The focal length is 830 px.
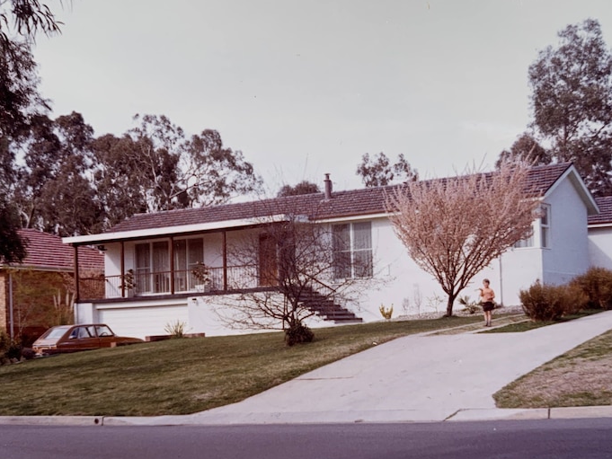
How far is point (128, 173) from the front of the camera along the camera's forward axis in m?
52.2

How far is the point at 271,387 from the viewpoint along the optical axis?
16.5 meters

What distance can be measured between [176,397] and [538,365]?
22.9ft

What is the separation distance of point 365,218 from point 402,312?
141 inches

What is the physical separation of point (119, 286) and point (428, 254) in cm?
1511

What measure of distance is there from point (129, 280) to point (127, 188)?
61.2 feet

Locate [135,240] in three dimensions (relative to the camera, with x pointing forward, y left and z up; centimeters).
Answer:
(3470, 710, -45)

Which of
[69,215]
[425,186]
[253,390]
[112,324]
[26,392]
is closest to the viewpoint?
[253,390]

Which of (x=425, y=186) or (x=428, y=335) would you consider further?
(x=425, y=186)

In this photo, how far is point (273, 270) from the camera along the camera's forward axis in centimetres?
2232

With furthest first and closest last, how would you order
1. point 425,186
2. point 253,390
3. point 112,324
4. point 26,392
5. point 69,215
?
point 69,215
point 112,324
point 425,186
point 26,392
point 253,390

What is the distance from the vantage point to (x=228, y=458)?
10.0 meters

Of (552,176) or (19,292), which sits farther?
(19,292)

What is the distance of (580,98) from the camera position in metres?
49.8

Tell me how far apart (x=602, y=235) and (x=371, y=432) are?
25135 millimetres

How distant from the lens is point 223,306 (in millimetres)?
29044

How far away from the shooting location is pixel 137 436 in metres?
12.9

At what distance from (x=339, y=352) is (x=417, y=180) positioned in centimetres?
996

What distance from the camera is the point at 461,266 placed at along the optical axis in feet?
82.0

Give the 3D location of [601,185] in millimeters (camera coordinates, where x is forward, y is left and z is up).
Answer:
(53510, -19239, 2867)

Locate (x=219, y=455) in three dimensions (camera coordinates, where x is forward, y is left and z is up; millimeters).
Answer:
(10260, 1067, -2802)

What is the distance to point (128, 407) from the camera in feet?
52.6

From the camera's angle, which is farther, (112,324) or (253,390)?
(112,324)
